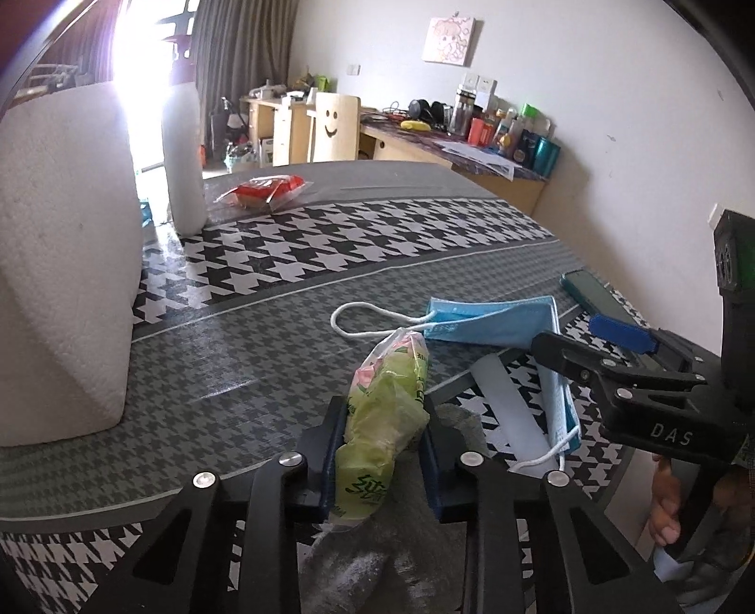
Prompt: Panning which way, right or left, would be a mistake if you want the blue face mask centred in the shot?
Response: left

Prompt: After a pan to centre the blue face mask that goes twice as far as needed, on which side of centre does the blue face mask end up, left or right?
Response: left

